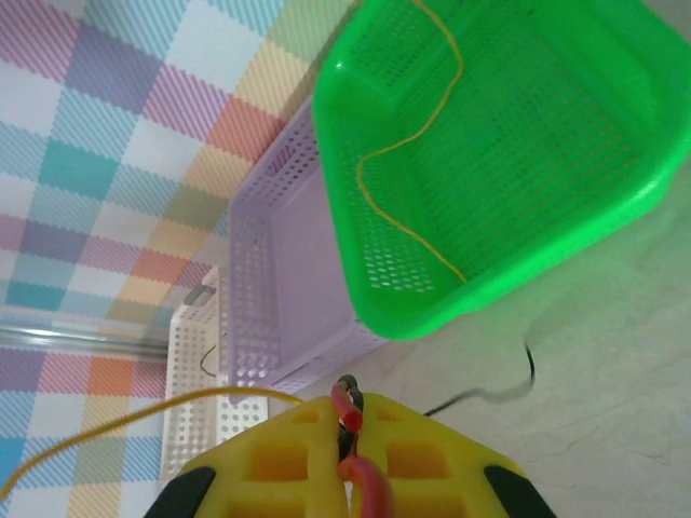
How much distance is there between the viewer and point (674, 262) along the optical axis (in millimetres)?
269

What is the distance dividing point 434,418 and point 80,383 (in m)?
0.826

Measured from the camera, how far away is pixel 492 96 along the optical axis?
0.412 metres

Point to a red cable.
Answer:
[348,408]

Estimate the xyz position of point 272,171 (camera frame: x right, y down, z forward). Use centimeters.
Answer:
(-10.4, -13.7, 64.8)

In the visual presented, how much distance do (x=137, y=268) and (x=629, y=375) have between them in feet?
2.549

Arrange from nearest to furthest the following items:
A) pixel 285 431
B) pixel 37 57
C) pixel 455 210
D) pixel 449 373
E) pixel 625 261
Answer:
1. pixel 285 431
2. pixel 625 261
3. pixel 449 373
4. pixel 455 210
5. pixel 37 57

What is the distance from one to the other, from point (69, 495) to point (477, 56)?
97.4 cm

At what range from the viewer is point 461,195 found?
41.6 cm

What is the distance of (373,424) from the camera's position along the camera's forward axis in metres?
0.077

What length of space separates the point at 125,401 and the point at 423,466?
102.5 cm

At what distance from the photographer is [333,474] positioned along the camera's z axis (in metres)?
0.062

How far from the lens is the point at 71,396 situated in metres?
0.871

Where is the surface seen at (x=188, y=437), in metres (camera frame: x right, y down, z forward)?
(-0.253, 0.295, 0.702)

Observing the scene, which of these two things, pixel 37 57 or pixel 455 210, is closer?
pixel 455 210

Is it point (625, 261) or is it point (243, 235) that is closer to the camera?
point (625, 261)

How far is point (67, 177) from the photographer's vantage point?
0.608m

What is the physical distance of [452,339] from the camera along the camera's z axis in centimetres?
38.9
